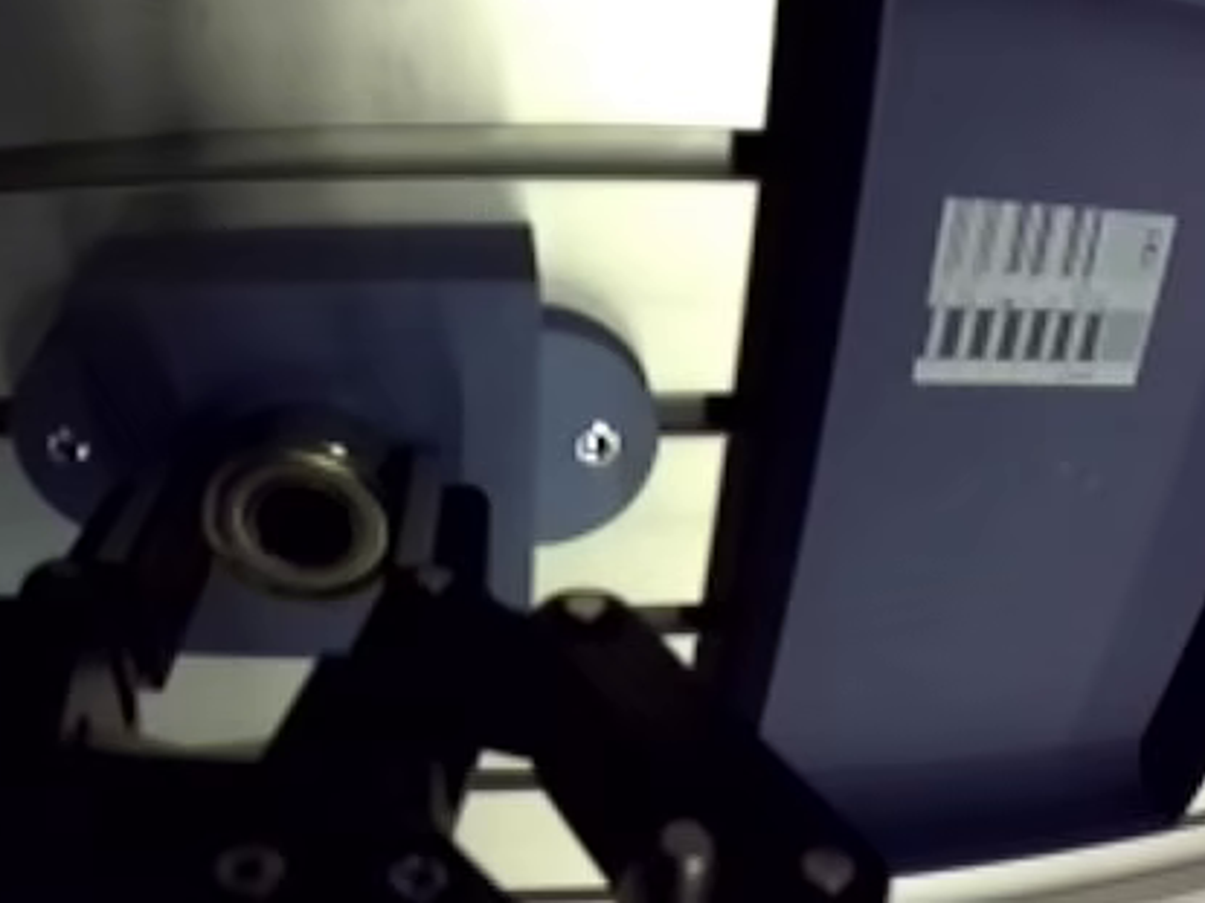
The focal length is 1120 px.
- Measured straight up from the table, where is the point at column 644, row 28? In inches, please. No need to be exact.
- 0 inches
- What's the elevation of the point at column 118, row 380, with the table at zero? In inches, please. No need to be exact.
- 1 inch
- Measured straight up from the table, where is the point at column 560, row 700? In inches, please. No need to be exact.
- 3 inches
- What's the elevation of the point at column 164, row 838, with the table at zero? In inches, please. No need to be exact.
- 4 inches
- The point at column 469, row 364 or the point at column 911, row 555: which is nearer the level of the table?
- The point at column 911, row 555
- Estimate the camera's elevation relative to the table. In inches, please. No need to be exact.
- 7 inches
